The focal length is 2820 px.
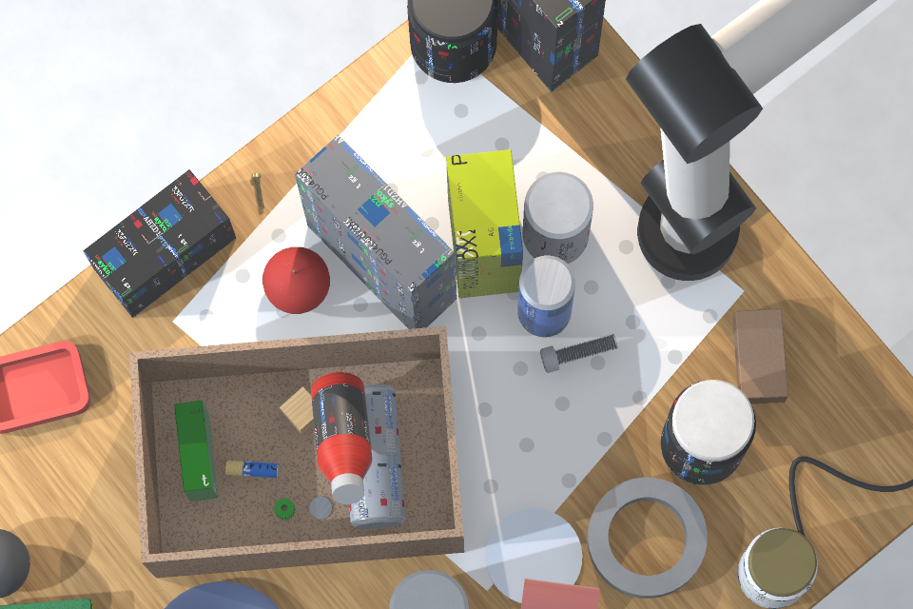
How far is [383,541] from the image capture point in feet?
8.594

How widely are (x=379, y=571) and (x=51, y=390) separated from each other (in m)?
0.369

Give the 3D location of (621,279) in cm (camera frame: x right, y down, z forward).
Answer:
(16.3, -2.5, 279.4)

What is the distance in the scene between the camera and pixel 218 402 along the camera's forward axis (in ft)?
9.081

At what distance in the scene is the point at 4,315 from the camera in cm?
357.0

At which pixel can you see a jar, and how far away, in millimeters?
(708,432), 2618 millimeters

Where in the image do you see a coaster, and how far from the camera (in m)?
[533,551], 2.733 m

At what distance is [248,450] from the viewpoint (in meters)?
2.757

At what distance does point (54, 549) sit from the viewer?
8.995ft

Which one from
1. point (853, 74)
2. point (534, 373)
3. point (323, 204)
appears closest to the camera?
point (323, 204)

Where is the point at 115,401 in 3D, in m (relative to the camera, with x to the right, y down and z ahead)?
(-0.335, 0.095, 2.773)

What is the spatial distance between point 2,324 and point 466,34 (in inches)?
42.58

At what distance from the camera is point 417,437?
2759 mm

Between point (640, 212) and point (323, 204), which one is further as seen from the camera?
point (640, 212)

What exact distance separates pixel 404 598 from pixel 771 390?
1.371 ft

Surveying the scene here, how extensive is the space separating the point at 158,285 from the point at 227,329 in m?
0.084

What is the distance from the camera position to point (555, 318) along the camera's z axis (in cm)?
269.8

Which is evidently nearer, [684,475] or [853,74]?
[684,475]

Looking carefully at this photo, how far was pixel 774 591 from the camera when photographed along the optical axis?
2630 millimetres
